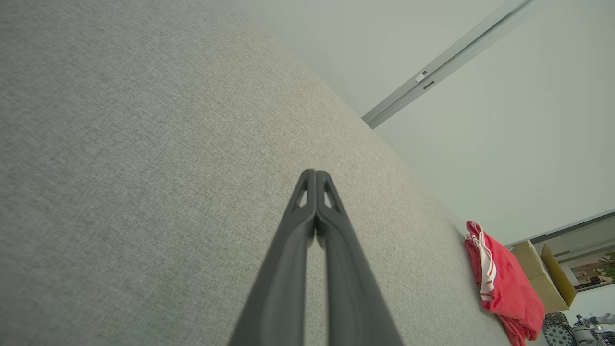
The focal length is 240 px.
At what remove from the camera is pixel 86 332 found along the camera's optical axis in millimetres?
103

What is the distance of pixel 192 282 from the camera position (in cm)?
13.9

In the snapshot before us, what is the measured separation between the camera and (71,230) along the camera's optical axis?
11.4cm

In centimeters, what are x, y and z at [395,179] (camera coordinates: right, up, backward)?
(14.5, -2.1, -39.3)

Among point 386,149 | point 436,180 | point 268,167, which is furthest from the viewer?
point 436,180

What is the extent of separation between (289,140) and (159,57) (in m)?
0.14

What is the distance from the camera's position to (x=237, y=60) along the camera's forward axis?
0.871 feet

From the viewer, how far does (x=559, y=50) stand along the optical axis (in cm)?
57.7

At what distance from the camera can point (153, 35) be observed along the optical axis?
202 millimetres

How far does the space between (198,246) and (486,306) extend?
1.478 ft

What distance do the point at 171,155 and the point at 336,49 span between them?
2.064 ft

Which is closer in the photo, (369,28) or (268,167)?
(268,167)

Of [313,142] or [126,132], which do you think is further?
[313,142]

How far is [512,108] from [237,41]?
817 millimetres

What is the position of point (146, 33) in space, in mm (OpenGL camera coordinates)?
(-140, 115, -196)

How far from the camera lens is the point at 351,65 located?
0.69 m

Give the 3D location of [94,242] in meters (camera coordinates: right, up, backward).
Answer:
(-0.111, -0.039, -0.118)

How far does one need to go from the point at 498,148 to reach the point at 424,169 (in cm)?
24.0

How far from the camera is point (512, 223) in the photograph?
98.9cm

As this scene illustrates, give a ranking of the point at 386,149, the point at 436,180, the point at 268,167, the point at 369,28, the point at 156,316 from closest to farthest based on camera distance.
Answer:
1. the point at 156,316
2. the point at 268,167
3. the point at 386,149
4. the point at 369,28
5. the point at 436,180

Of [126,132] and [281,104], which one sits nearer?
[126,132]

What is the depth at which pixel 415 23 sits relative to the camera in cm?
60.0

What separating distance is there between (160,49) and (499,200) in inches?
46.02
